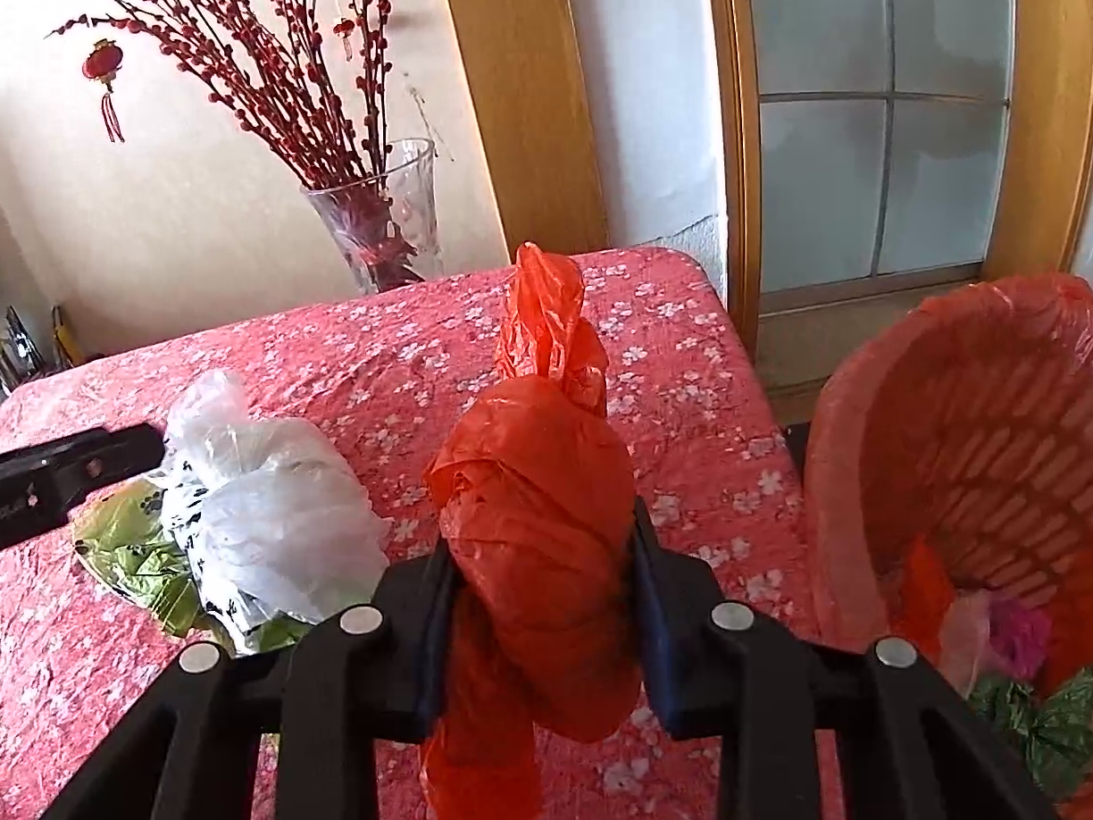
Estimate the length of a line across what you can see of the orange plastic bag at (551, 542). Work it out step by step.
Real size ≈ 3.3 cm
Endpoints: (447, 541), (627, 544)
Apparent size = √((627 - 447)² + (544 - 541)²) = 180 px
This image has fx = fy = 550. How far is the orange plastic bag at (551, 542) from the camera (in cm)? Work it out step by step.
Distance from the camera = focal length · real size / apparent size = 550 · 3.3 / 180 = 10.1 cm
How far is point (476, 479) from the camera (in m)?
0.097
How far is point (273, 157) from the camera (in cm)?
73.4
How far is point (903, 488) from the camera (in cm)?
24.6
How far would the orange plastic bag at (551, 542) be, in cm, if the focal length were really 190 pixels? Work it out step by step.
Distance from the camera = focal length · real size / apparent size = 190 · 3.3 / 180 = 3.5 cm
